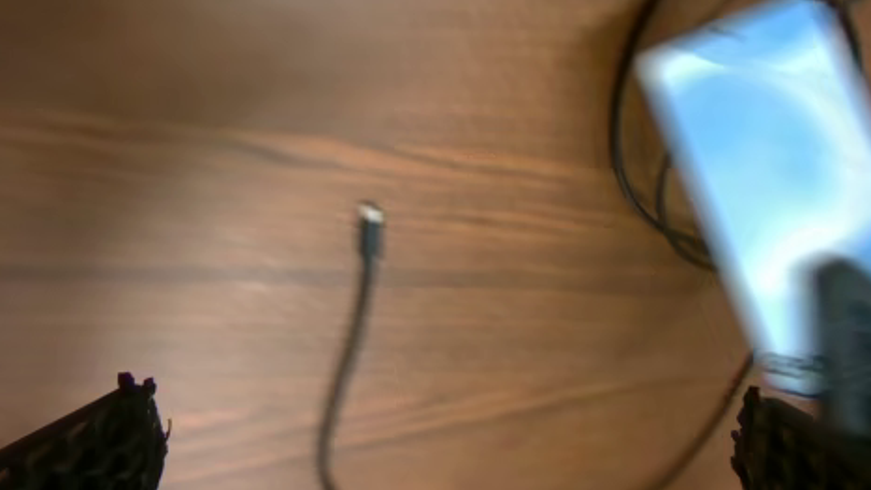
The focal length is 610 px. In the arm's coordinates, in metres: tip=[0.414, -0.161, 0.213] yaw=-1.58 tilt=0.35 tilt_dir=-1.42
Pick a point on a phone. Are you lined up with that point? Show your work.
Phone: at (767, 120)
Going straight down, the gripper lands at: (296, 105)
Error right in the picture ≈ 0.180 m
Error up in the picture ≈ 0.005 m (measured in the arm's xy plane; from this camera angle, the point appears below the landing spot)
Picture right, in the arm's axes = (cos(yaw), sin(yaw)) = (cos(-1.58), sin(-1.58)) = (-0.009, -1.000)
Picture up, in the arm's axes = (-sin(yaw), cos(yaw)) = (1.000, -0.009)
Move = error right · picture right + error up · picture up = 0.180 · (-0.009, -1.000) + 0.005 · (1.000, -0.009) = (0.003, -0.180) m
Target = tip + move = (0.414, -0.161) + (0.003, -0.180) = (0.417, -0.341) m
Distance to move = √(0.003² + (-0.180)²) = 0.180 m
Lined up (within 0.02 m)? 0.180 ≥ 0.02, so no
